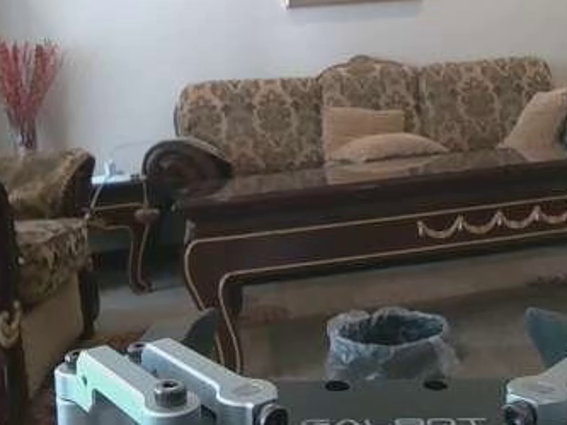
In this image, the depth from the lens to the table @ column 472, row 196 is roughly 1755 mm.
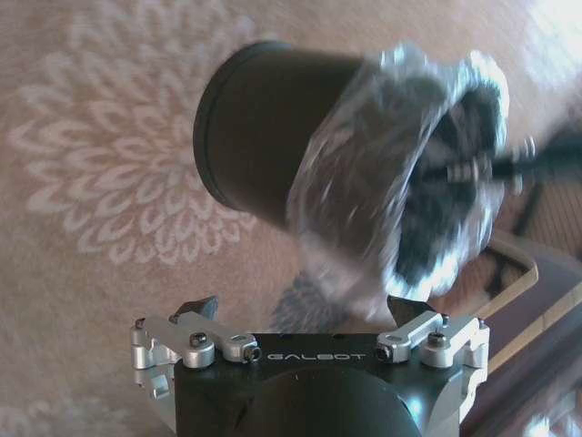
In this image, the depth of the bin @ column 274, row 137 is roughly 334 mm.
